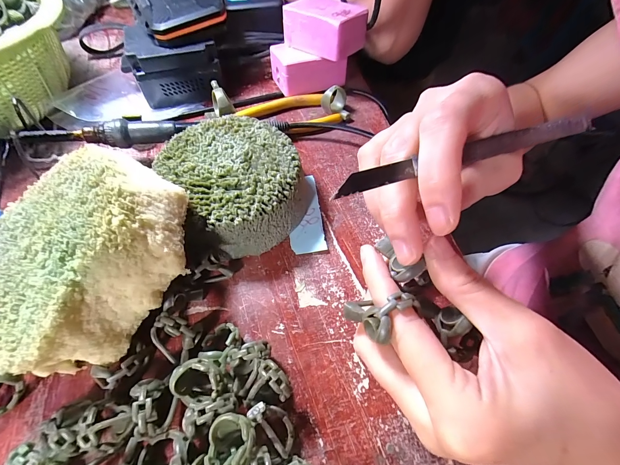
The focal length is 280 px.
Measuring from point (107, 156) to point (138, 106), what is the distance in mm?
170

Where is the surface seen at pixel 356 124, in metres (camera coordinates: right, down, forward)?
(0.047, -0.109, 0.285)

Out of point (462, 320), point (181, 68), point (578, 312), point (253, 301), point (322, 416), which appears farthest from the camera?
point (181, 68)

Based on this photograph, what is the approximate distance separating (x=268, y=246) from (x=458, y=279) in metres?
0.126

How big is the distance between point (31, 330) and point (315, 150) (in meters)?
0.224

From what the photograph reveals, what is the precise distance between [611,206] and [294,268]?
0.687 ft

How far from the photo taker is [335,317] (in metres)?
0.185

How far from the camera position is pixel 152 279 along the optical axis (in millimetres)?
149

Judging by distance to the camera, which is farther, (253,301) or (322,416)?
(253,301)

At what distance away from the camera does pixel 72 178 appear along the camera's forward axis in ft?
0.484

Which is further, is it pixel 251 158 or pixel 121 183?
pixel 251 158

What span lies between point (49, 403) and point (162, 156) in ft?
0.529

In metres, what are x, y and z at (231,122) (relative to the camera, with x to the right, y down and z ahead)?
(-0.060, -0.085, 0.217)

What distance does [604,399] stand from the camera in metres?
0.100

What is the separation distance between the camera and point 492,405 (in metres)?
0.097

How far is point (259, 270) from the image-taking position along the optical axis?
0.202 metres

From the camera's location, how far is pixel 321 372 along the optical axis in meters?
0.169

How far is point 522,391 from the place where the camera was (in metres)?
0.101

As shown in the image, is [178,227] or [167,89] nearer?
[178,227]

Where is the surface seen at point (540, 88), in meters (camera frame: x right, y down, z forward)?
(0.220, -0.137, 0.270)

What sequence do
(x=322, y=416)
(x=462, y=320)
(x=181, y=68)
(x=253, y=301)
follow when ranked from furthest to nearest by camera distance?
(x=181, y=68)
(x=253, y=301)
(x=322, y=416)
(x=462, y=320)

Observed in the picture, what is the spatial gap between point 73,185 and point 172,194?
0.046m

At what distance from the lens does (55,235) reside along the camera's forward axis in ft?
0.456
